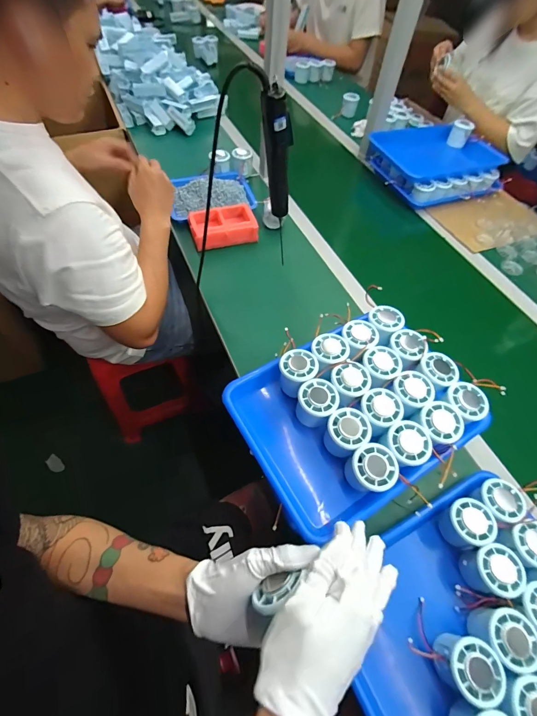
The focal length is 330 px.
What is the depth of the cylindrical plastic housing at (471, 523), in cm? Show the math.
Opposite edges: (437, 523), (497, 523)
True size ~ 8.3 cm
Size in the image = 497 - 437 = 60 px
Distance = focal length * true size / size in the image = 330 * 8.3 / 60 = 45.7 cm
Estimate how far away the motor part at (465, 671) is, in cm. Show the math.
Opposite edges: (435, 638), (504, 698)
True size ~ 10.6 cm
Size in the image = sqrt((504 - 435)**2 + (698 - 638)**2) = 91 px
Distance = focal length * true size / size in the image = 330 * 10.6 / 91 = 38.4 cm
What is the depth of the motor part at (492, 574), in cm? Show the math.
Opposite edges: (460, 571), (525, 571)
True size ~ 8.6 cm
Size in the image = 525 - 460 = 65 px
Distance = focal length * true size / size in the image = 330 * 8.6 / 65 = 43.7 cm
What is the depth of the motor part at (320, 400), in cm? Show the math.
Opposite edges: (316, 378), (316, 427)
True size ~ 7.3 cm
Size in the image = 427 - 378 = 49 px
Distance = focal length * true size / size in the image = 330 * 7.3 / 49 = 49.2 cm
